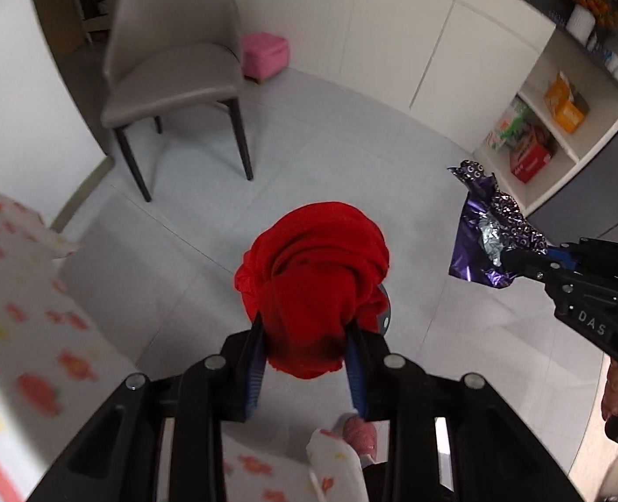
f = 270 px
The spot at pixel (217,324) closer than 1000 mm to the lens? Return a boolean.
true
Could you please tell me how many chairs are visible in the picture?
There is one chair visible.
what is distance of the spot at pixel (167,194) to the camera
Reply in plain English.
Its depth is about 952 mm.
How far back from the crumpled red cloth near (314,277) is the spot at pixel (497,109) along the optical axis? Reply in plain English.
The spot at pixel (497,109) is 849 mm farther back.
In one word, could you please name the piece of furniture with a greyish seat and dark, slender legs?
Chair
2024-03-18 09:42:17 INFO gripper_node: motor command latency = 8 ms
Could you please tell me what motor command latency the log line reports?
8 ms
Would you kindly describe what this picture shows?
A black gripper holds a bundled red cloth above a grey tiled floor, while another gripper at the right holds a shiny purple wrapper, with a chair, cabinets and shelves in the background.
